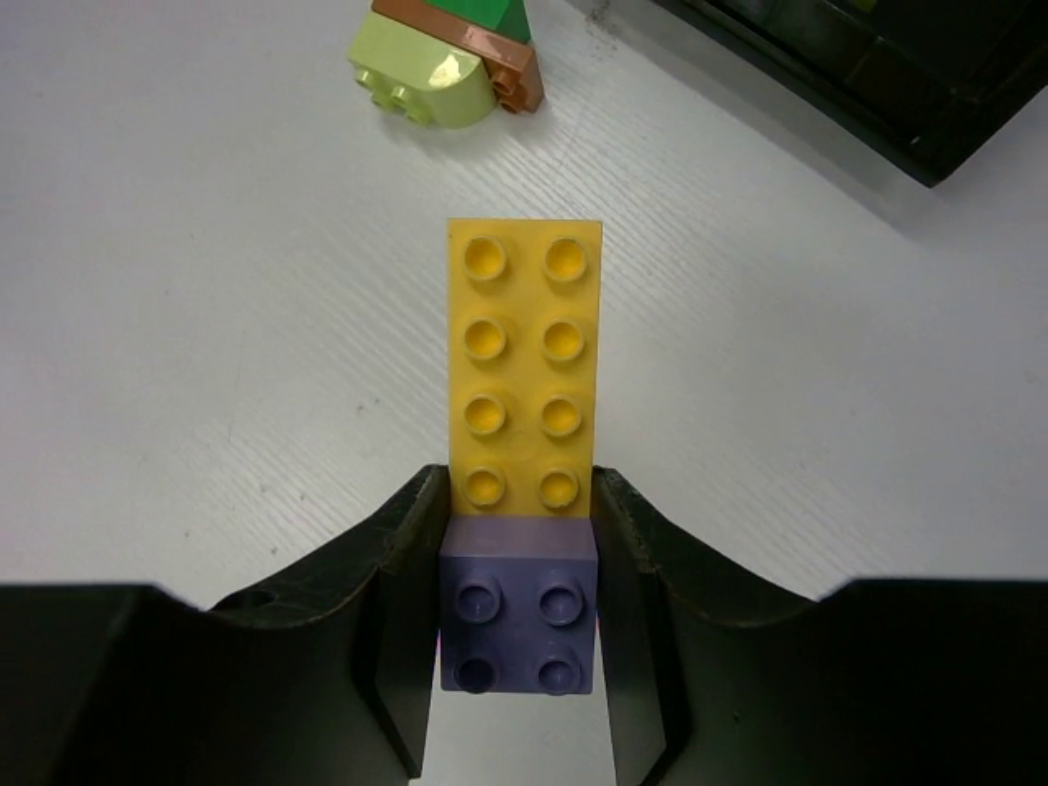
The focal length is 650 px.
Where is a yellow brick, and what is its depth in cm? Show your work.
Position in the image: (521, 277)
Edges: (525, 220), (525, 513)
Apparent span = 513 - 220 = 293 px
Physical span: about 6.1 cm
Depth = focal length * physical span / apparent span = 650 * 6.1 / 293 = 13.5 cm
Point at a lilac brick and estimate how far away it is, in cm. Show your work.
Position in the image: (518, 573)
Edges: (515, 691), (519, 515)
Apparent span = sqrt((519 - 515)^2 + (691 - 515)^2) = 176 px
Physical span: about 3.4 cm
Depth = focal length * physical span / apparent span = 650 * 3.4 / 176 = 12.6 cm
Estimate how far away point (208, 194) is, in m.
0.272
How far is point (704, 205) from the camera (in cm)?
24.0
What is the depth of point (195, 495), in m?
0.266
